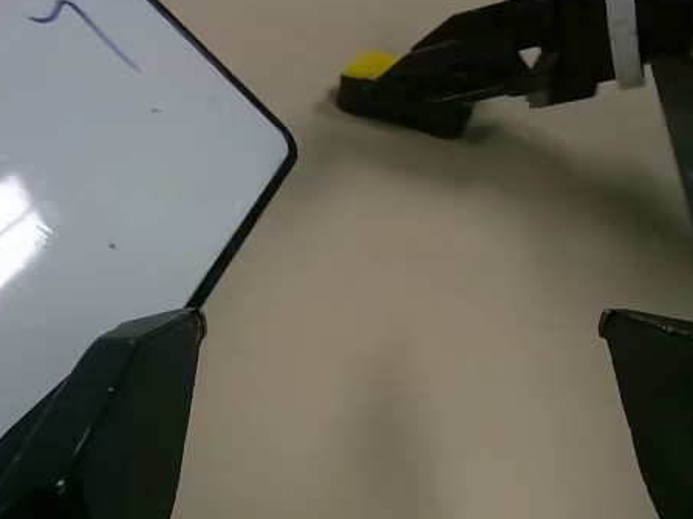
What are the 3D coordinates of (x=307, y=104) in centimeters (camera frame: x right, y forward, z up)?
(-2.1, 33.3, 8.4)

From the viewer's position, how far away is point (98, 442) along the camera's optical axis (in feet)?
0.205

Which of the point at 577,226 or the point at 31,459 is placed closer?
the point at 31,459

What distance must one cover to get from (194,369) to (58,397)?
0.107 ft

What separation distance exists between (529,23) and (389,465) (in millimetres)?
193

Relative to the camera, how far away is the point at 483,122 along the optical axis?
13.41 inches

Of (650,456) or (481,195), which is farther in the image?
(481,195)

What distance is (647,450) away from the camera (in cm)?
8.8

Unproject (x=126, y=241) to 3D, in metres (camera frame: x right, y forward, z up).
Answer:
(-0.059, 0.163, 0.005)

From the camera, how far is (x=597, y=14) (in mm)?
251

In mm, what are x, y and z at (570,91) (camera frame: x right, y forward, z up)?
(100, 271, 75)

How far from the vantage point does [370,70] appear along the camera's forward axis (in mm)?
322

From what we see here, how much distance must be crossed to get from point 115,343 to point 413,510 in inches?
4.88

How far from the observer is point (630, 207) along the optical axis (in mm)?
301

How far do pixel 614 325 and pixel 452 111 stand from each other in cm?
22.3

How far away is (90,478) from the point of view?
6.1cm

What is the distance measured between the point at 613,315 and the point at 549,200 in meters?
0.205

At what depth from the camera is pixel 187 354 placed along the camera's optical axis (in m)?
0.097

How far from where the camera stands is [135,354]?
7.4 centimetres

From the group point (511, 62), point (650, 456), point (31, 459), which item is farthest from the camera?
point (511, 62)

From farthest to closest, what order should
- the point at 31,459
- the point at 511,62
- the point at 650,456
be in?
the point at 511,62, the point at 650,456, the point at 31,459

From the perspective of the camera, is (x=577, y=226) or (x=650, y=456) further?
(x=577, y=226)
